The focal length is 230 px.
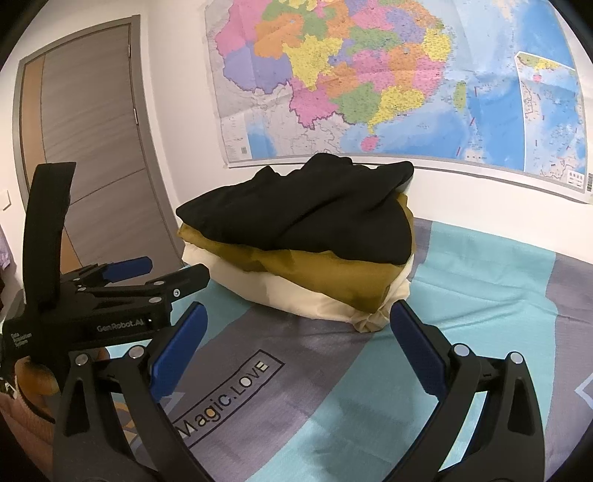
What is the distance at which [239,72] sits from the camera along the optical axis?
0.46 meters

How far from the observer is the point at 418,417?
0.14 metres

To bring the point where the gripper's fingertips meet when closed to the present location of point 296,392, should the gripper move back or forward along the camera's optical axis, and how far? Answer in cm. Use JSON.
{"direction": "forward", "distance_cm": 6.2}

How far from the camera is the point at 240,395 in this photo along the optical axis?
0.642 ft

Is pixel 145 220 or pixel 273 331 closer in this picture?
pixel 273 331

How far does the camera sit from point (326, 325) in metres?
0.26

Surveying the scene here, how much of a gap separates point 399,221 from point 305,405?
21.6 centimetres

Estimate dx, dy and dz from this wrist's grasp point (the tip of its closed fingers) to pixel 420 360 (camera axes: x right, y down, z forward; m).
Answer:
(0.048, 0.011, -0.056)

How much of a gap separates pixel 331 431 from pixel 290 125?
52.7 cm

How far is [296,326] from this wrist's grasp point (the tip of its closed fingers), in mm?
150

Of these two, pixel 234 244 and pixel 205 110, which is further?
pixel 205 110

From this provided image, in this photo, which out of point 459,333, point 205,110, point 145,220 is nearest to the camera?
point 459,333

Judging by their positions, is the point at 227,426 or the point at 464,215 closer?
the point at 227,426

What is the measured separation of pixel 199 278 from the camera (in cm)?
15.4

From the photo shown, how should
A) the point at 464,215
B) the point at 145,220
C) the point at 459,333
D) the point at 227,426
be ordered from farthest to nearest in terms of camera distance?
the point at 145,220
the point at 464,215
the point at 459,333
the point at 227,426

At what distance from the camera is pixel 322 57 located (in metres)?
0.32

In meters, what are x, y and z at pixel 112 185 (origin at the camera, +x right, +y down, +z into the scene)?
(-1.021, -0.314, 0.920)

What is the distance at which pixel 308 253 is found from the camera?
9.71 inches

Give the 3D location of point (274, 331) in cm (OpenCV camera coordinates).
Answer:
(-2.8, 10.9, 26.2)

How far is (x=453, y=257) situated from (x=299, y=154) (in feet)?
1.23

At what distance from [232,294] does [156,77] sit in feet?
4.04

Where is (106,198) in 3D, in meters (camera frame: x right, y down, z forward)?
(-1.049, -0.244, 0.910)

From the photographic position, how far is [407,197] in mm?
353

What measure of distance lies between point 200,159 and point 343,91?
0.66 m

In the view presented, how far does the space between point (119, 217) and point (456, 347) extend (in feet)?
4.65

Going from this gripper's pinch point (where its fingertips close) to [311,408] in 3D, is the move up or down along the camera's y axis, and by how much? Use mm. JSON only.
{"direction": "down", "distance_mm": 120}

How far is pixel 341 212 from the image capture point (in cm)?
23.6
